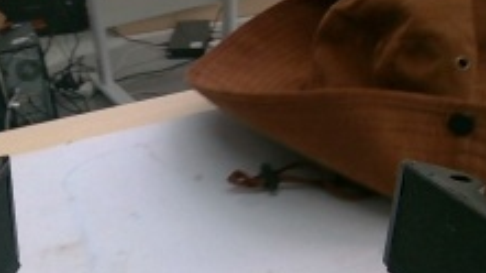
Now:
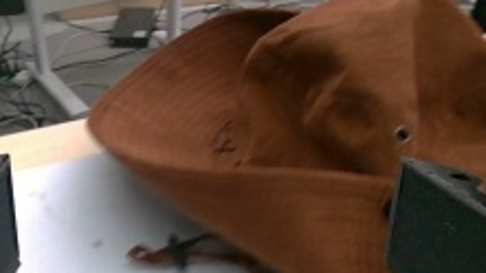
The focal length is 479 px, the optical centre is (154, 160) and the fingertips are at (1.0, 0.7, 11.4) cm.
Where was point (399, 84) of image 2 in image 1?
[458, 24]
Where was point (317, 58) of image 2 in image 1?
[385, 12]
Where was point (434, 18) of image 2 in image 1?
out of view
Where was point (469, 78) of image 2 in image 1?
out of view
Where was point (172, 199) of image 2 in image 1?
[268, 126]
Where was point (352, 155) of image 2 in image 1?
[419, 84]
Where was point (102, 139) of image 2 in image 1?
[200, 91]
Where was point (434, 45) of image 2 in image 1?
out of view
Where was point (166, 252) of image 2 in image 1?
[260, 178]
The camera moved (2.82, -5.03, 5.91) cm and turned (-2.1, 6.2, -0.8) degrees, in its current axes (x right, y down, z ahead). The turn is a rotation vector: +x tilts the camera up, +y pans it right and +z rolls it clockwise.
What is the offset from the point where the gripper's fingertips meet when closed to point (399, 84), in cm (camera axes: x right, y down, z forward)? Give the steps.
In image 1: (458, 24)
Lens distortion: small
Without the rotation = (458, 24) rotated by (2.1, -6.2, 0.8) degrees = (394, 17)
Shift in y = 17 - 84 = -67 px
Pixels from centre = 17 - 160 = -143 px
Depth = (focal length * move down - pixels from centre * move ahead) / shift = (479 * (-5.03) - (-143) * 5.91) / (-67) = (-2409.37 - (-845.13)) / (-67) = -1564.24 / (-67) = 23.3 cm
Right of the camera = (x - centre x) * depth / focal length = (399 - 154) * 23.3 / 479 = 11.9 cm
Down from the camera = (y - centre y) * depth / focal length = (84 - 160) * 23.3 / 479 = -3.7 cm
Offset = (right, down, depth) - fingertips = (11.9, -3.7, 23.3) - (1.0, 0.7, 11.4) = (10.9, -4.4, 11.9) cm
Between the fingers? no
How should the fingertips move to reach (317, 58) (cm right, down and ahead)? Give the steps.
In image 1: (385, 12)
Lens distortion: small
Without the rotation = (385, 12) rotated by (2.1, -6.2, 0.8) degrees = (328, 2)
Shift in y = 2 - 58 = -56 px
Pixels from centre = 2 - 160 = -158 px
Depth = (focal length * move down - pixels from centre * move ahead) / shift = (479 * (-5.03) - (-158) * 5.91) / (-56) = (-2409.37 - (-933.78)) / (-56) = -1475.59 / (-56) = 26.3 cm
Right of the camera = (x - centre x) * depth / focal length = (317 - 154) * 26.3 / 479 = 8.9 cm
Down from the camera = (y - centre y) * depth / focal length = (58 - 160) * 26.3 / 479 = -5.6 cm
Offset = (right, down, depth) - fingertips = (8.9, -5.6, 26.3) - (1.0, 0.7, 11.4) = (7.9, -6.3, 14.9) cm
Between the fingers? no
